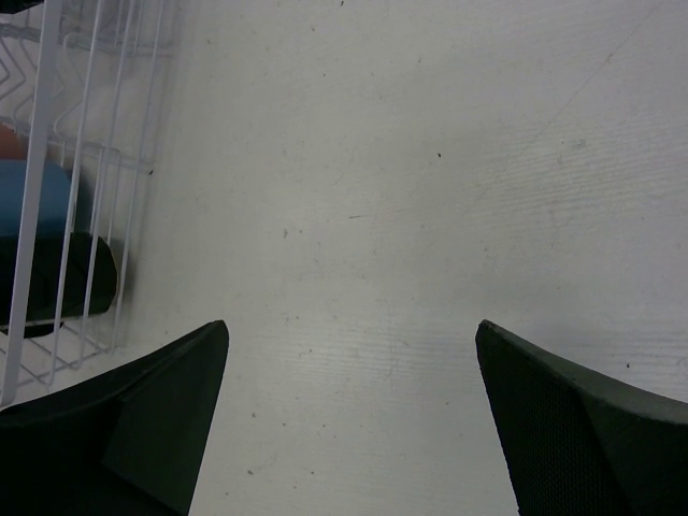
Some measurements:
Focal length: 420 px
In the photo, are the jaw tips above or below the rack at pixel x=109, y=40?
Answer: below
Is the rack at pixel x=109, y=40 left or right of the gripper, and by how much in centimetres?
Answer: 24.5 cm to the left
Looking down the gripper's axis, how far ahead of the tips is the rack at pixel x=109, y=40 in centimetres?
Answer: 36.2 cm
